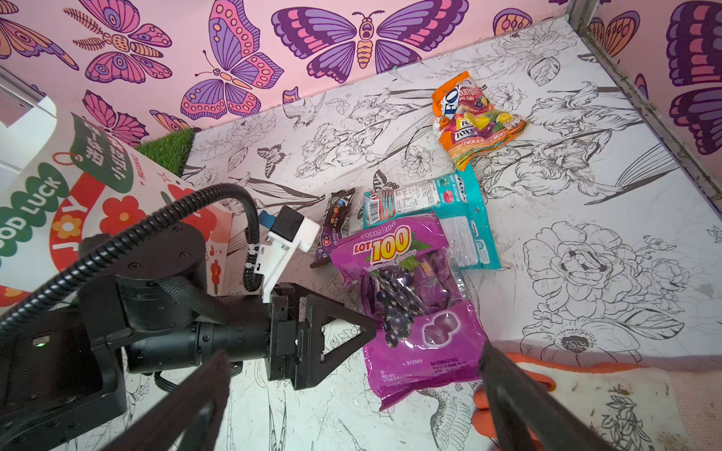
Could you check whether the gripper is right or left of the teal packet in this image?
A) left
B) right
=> A
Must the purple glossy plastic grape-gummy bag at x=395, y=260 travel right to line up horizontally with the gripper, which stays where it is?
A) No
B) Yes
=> A
